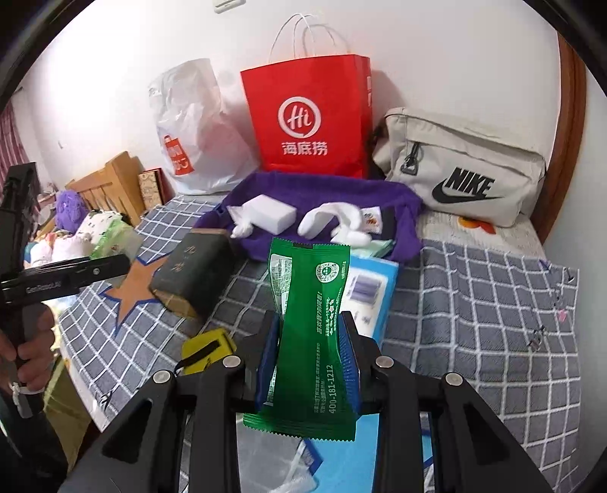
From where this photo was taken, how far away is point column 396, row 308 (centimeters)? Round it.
About 27cm from the camera.
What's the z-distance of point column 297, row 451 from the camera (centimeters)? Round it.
That's 17cm.
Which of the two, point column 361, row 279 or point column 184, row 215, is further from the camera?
Point column 184, row 215 is further away.
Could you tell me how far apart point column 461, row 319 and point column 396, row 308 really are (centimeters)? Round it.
~9cm
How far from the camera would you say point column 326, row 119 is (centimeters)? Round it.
I'd estimate 37cm.
